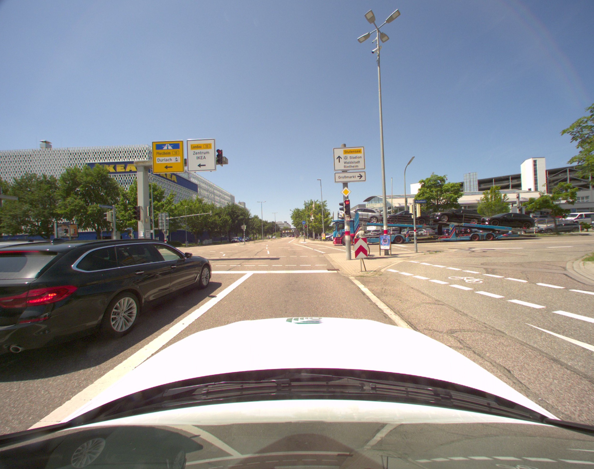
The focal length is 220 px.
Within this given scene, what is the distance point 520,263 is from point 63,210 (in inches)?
2890

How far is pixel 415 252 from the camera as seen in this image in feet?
47.5

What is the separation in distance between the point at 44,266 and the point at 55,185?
2960 inches

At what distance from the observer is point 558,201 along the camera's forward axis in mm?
26214

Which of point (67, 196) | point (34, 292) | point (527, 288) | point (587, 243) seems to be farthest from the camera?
point (67, 196)

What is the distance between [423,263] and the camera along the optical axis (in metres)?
10.0

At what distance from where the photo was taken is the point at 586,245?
15194 millimetres

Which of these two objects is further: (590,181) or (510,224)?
(510,224)

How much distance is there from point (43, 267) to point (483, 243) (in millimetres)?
26127

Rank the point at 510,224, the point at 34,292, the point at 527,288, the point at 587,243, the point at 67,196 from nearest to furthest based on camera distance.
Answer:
the point at 34,292
the point at 527,288
the point at 587,243
the point at 510,224
the point at 67,196

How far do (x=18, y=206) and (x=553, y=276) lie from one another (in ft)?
259

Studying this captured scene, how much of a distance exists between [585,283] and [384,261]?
618 cm

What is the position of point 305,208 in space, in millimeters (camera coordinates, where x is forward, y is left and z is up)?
(73157, -1564, 7841)

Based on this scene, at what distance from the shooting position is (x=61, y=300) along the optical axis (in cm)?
265

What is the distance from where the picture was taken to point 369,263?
35.4 ft

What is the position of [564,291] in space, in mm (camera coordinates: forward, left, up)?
(5321, -6300, -1371)

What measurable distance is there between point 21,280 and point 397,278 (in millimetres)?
7823

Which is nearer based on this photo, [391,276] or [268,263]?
[391,276]

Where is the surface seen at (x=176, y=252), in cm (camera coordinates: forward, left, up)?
(526, 295, -44)

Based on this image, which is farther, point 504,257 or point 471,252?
point 471,252

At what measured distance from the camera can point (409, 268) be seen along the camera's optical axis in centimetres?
895

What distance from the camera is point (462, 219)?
23.0 m

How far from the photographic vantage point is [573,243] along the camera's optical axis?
16.9 m
